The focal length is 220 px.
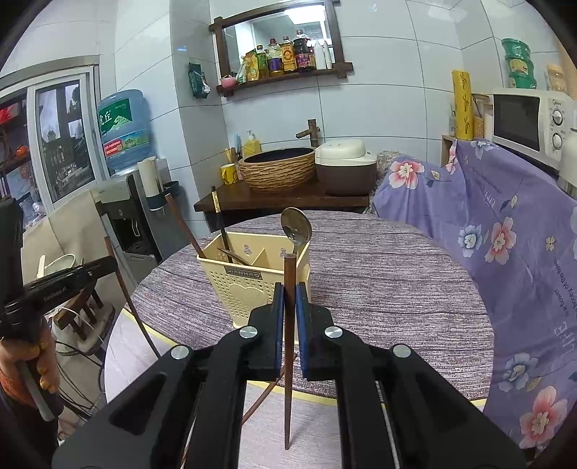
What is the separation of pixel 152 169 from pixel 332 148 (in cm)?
74.5

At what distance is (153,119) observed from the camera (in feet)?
2.886

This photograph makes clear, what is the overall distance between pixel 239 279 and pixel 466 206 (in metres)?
0.919

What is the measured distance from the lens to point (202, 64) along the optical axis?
0.911m

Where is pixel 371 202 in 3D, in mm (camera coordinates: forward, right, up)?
(787, 310, 114)

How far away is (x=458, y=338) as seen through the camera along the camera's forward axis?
0.794 ft

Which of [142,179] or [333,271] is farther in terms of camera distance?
[142,179]

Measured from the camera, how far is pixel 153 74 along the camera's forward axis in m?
0.746

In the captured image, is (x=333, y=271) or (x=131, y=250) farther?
(x=131, y=250)

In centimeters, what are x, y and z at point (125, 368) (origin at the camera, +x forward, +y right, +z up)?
(26.6, -30.1, -25.0)

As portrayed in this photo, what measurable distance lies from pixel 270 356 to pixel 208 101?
4.348ft

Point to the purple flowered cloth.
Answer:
[505, 231]

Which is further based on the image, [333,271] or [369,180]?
[369,180]

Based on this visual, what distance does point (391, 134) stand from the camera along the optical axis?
104.2 centimetres

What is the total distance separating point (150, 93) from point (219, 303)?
1.102m

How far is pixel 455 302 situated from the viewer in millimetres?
301

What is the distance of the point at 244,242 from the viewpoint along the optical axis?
329 mm

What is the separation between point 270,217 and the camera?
2.369ft
